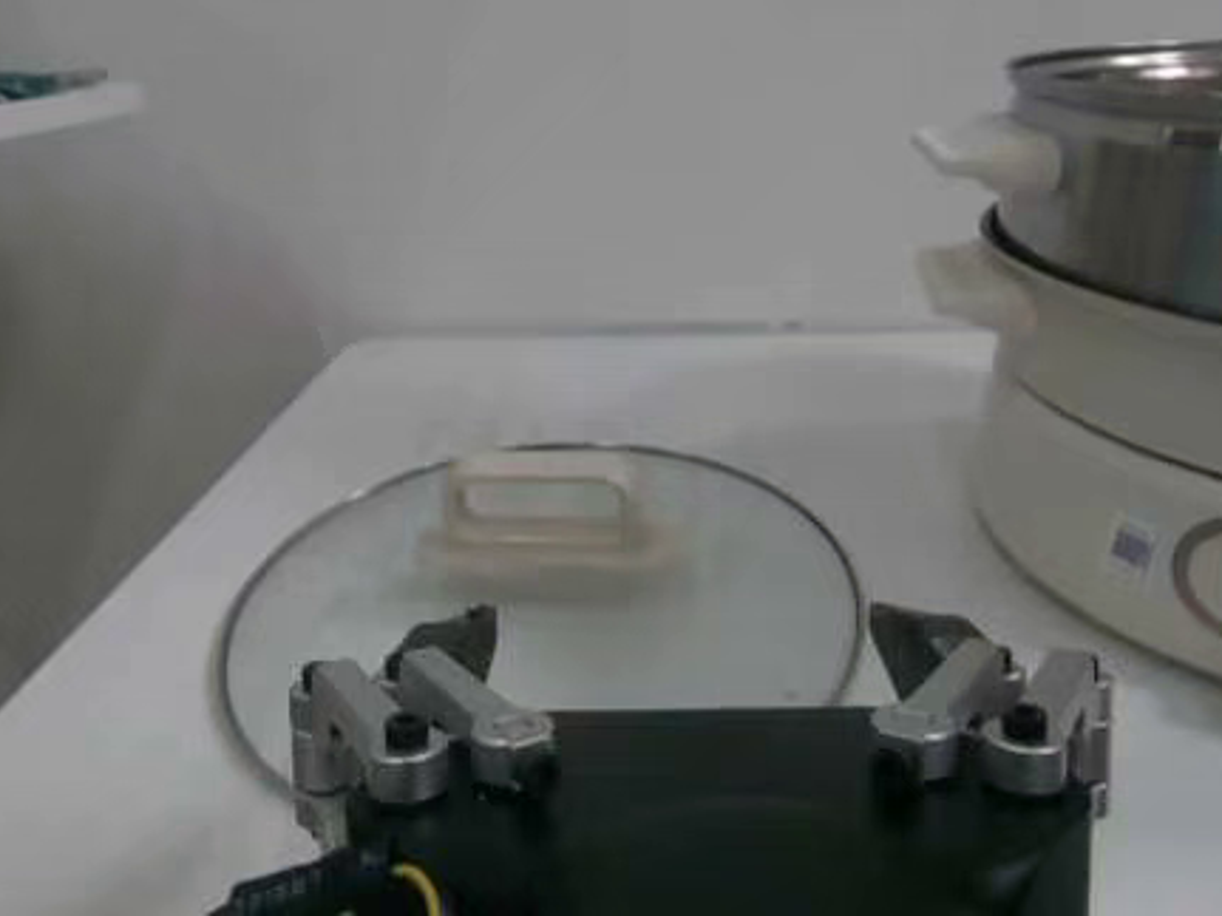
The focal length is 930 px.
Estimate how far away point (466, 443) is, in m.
0.578
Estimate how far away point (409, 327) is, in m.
0.761
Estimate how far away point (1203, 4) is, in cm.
62.4
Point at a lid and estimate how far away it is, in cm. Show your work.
Location: (659, 568)
Opposite edges: (222, 641), (839, 552)
Apparent span = √((839 − 222)² + (641 − 552)²) = 623 px
Physical span ≈ 28.5 cm
Depth = focal length × physical span / apparent span = 930 × 28.5 / 623 = 42.5 cm
